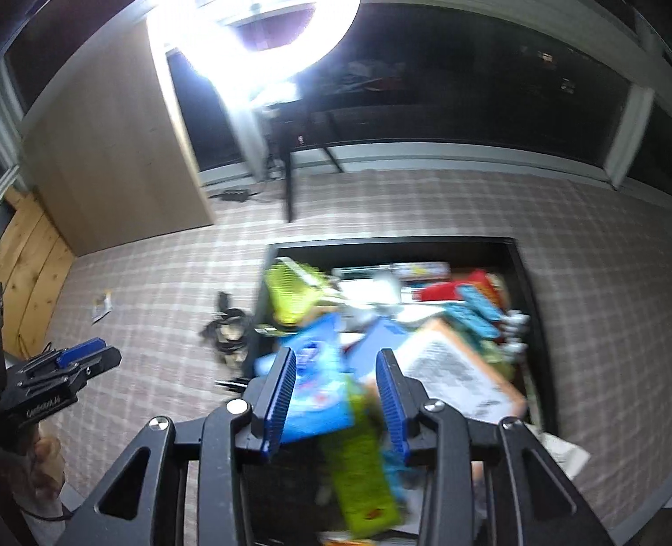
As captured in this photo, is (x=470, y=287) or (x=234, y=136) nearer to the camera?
(x=470, y=287)

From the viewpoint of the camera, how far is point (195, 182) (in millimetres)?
406

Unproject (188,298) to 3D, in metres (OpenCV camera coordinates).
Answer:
(-0.225, 0.037, 0.367)

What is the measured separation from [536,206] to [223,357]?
562 mm

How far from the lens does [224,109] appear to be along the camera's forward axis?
39.3 cm

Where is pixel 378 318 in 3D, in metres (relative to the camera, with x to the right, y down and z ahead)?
(0.039, 0.042, 0.246)

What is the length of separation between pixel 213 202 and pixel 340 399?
47.6cm

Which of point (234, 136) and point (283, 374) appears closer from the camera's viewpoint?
point (283, 374)

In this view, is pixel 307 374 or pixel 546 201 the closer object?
pixel 307 374

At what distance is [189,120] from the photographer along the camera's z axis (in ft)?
1.367

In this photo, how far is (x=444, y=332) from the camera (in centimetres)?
20.4

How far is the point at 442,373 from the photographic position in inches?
7.02

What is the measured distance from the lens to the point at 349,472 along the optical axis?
0.180 metres

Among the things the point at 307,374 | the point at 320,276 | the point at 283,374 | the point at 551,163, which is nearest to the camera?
the point at 283,374

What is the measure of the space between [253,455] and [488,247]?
1.120 ft

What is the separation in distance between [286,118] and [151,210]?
12.69 inches

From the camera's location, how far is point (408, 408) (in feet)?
0.245

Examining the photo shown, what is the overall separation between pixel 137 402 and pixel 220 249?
282 mm

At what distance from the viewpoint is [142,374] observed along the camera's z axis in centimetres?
29.4

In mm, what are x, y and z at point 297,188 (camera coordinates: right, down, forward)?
(-71, -156, 479)

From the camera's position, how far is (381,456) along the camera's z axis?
0.592 feet

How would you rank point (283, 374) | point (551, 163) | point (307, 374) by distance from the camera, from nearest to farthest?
point (283, 374)
point (307, 374)
point (551, 163)

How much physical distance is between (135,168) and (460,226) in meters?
0.571
